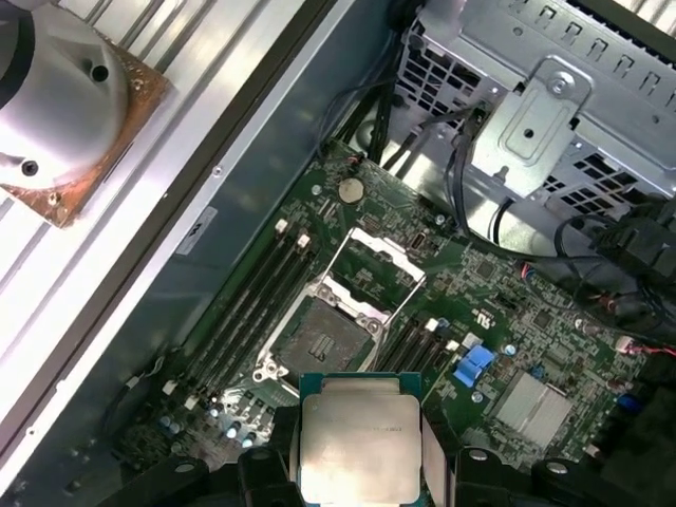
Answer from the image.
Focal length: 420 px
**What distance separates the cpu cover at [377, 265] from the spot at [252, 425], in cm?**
about 15.6 cm

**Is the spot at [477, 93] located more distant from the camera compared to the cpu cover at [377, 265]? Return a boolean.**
false

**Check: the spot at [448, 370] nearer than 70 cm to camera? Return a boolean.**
true

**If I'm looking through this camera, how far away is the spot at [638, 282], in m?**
about 0.275 m

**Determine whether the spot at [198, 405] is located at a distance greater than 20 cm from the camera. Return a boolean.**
true

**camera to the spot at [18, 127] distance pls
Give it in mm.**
about 283 mm

